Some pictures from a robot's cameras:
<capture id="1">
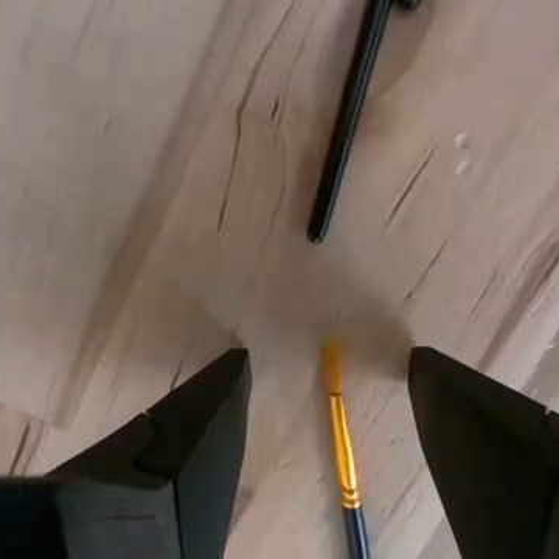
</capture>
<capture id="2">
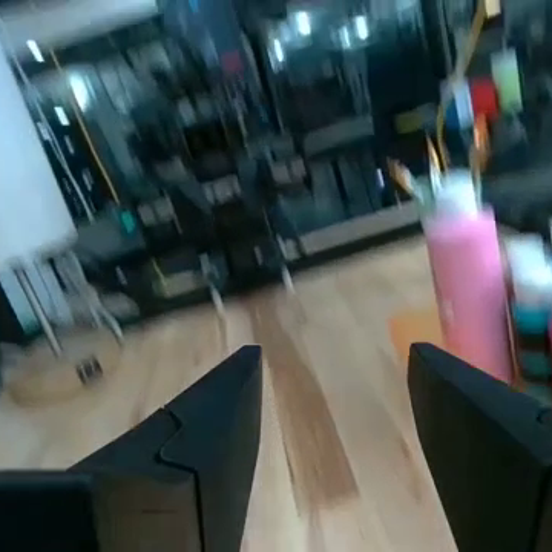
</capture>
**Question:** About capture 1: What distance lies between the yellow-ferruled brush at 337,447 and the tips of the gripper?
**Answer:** 1.9 cm.

